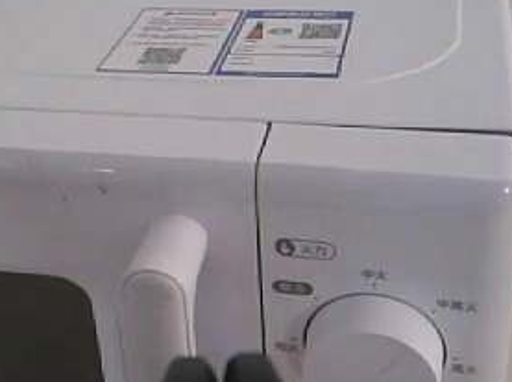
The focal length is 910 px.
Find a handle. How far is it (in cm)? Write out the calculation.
Position in the image: (159, 281)
Edges: (120, 313), (192, 321)
Size in the image = √((192 − 120)² + (321 − 313)²) = 72 px
Physical size ≈ 2.3 cm
Depth = focal length × physical size / size in the image = 910 × 2.3 / 72 = 29.1 cm
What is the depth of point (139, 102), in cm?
32.4
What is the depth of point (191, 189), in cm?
29.0
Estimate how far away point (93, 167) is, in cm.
29.6
